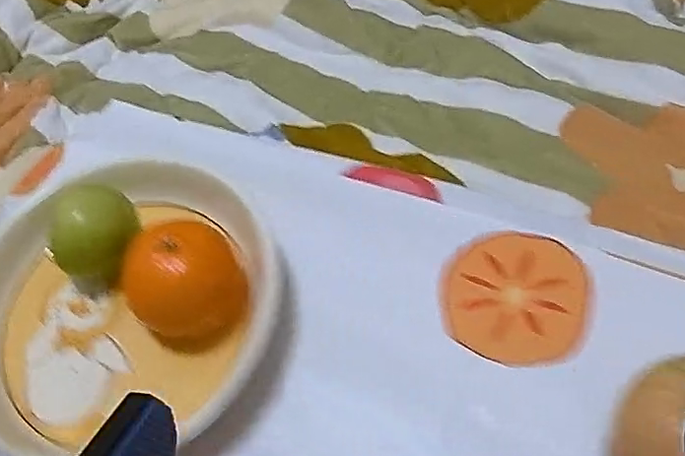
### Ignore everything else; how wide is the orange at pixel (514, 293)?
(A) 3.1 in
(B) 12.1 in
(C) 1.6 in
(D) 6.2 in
A

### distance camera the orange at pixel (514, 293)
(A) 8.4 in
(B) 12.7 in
B

